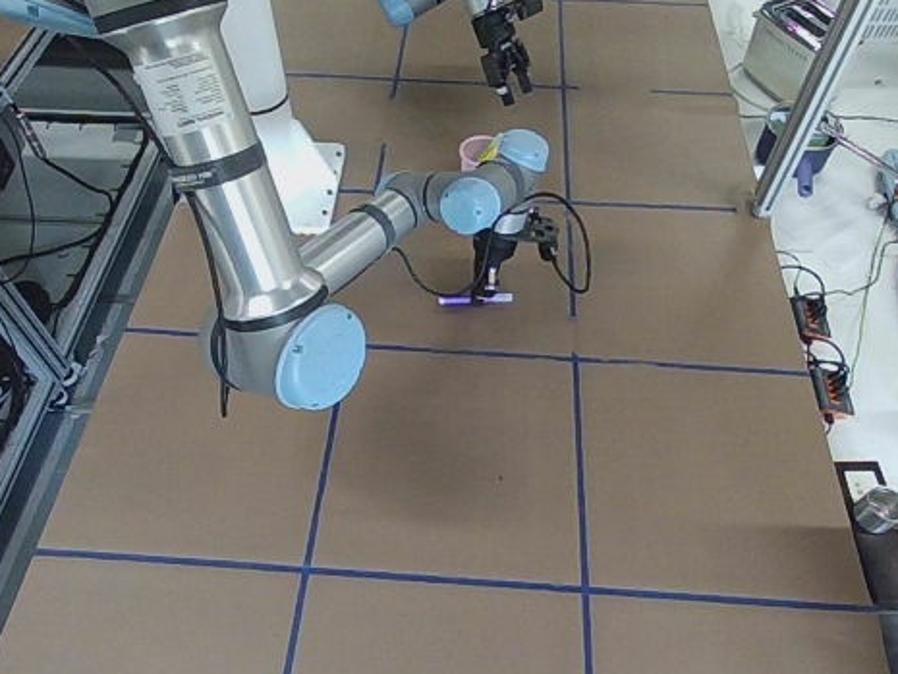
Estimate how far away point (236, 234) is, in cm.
69.6
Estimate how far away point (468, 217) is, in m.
1.00
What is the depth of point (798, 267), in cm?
149.5
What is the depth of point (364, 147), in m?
1.57
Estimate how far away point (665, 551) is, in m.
1.04
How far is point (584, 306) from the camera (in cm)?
130.9
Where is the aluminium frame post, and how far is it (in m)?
(825, 97), 1.200 m
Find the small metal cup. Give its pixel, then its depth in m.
(879, 510), 1.089 m
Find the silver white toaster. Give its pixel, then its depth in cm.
(788, 31), 176.3 cm
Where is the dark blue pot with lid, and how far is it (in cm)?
(817, 159), 165.0 cm
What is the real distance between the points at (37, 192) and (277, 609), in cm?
226.5
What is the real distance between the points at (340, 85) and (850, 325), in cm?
123.7
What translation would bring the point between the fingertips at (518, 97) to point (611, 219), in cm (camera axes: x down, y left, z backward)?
24.3, -18.9, -1.0
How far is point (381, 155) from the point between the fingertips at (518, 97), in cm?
32.0
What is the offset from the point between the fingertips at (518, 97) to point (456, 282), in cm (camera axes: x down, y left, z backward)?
38.6, 12.7, 10.4
